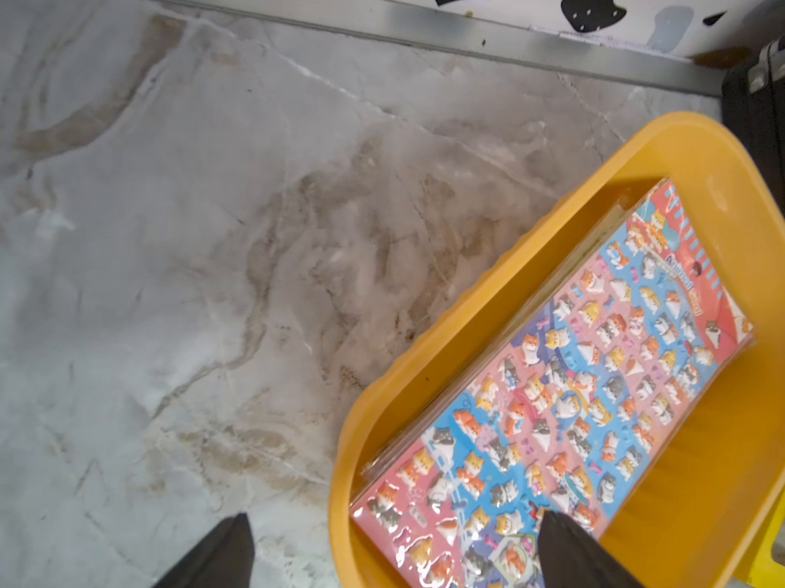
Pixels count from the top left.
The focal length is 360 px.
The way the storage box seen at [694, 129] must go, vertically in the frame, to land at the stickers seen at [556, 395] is down.
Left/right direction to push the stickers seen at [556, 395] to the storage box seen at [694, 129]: right.
